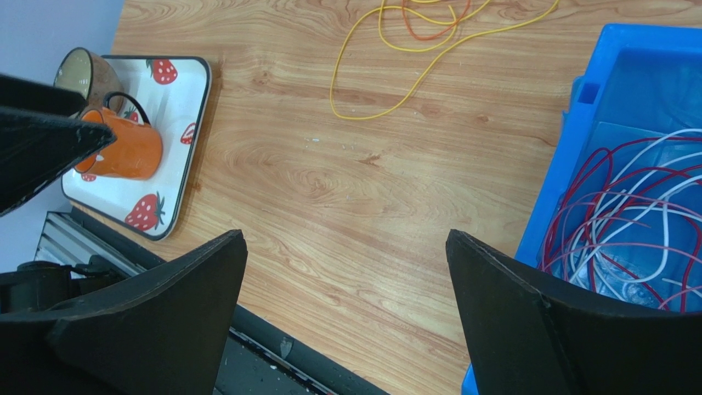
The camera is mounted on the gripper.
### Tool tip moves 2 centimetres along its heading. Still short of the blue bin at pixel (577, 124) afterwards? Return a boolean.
True

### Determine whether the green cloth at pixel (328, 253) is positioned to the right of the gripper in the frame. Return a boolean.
I don't see a green cloth.

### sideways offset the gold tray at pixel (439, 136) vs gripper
There isn't a gold tray in this view.

